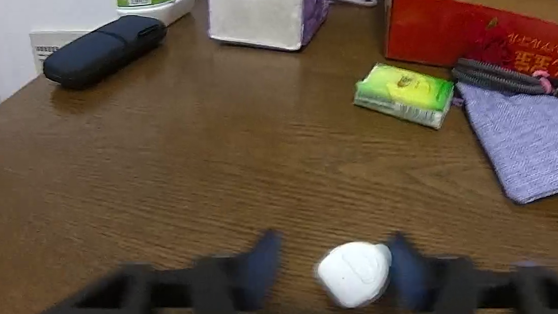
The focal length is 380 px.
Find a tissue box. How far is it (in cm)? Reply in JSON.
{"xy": [270, 8], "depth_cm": 34.4}
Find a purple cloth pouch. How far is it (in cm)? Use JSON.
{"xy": [542, 141], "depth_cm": 22.9}
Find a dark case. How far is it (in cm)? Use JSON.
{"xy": [104, 52], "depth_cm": 29.5}
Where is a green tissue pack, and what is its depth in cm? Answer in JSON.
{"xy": [405, 95], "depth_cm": 26.4}
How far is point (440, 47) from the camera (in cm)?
35.5
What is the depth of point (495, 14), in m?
0.323
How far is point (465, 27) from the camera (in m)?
0.338
